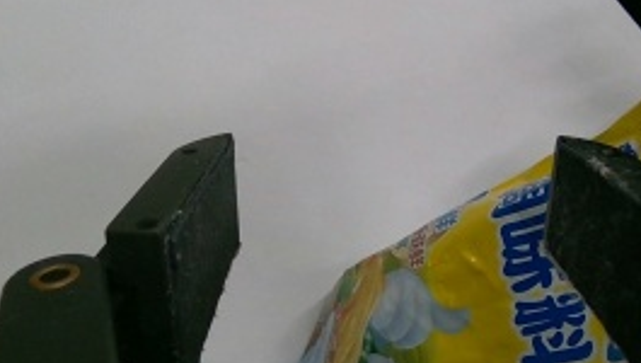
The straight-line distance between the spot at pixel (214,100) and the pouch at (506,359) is 19.8 cm.
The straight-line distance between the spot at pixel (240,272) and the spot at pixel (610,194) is 18.5 cm.
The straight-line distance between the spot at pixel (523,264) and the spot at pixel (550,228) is 4.4 cm.
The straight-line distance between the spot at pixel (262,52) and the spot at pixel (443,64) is 14.3 cm.
